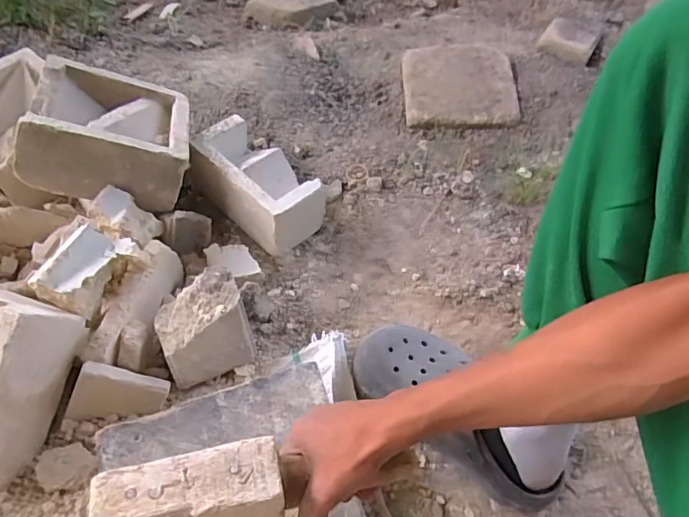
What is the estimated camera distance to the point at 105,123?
0.668 metres

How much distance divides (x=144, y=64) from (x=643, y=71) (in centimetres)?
87.9

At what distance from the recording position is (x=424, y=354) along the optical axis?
2.013ft

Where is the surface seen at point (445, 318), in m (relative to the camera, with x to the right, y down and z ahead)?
(0.141, 0.084, 0.723)

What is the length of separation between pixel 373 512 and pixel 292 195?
41.2 centimetres

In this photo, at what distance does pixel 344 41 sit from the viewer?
3.719ft

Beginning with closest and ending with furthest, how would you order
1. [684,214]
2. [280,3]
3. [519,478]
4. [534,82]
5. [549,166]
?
[684,214] → [519,478] → [549,166] → [534,82] → [280,3]

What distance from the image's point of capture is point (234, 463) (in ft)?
1.285

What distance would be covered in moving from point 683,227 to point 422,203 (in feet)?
1.648

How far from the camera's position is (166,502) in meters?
0.372

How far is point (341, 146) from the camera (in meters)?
0.897

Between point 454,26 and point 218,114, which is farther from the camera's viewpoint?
point 454,26

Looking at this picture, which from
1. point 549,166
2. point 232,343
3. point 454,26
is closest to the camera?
point 232,343

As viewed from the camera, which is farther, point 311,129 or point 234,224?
point 311,129

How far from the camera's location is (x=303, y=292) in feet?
2.434

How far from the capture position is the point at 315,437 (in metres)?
0.423

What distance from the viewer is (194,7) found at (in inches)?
57.12

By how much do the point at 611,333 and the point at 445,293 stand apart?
404 mm

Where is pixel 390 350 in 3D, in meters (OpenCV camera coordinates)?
(0.054, 0.108, 0.607)

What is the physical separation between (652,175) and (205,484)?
387mm

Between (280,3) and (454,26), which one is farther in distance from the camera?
(280,3)

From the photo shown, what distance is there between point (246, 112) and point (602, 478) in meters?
0.765

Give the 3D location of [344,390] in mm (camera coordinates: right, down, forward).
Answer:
(0, 157, 610)
